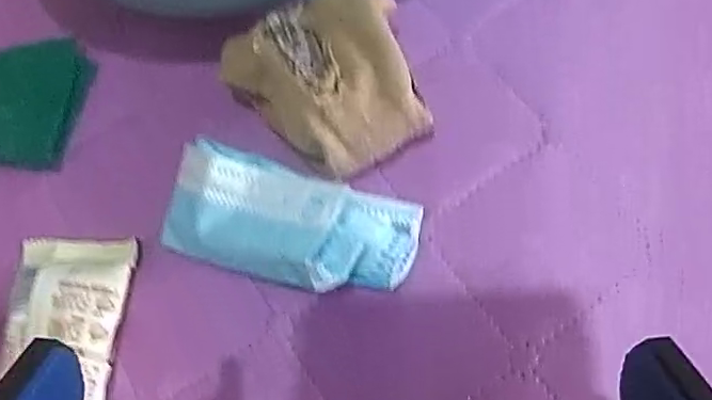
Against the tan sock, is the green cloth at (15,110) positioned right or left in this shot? left
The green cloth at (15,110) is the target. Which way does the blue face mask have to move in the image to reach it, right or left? left
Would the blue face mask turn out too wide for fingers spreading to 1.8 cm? yes
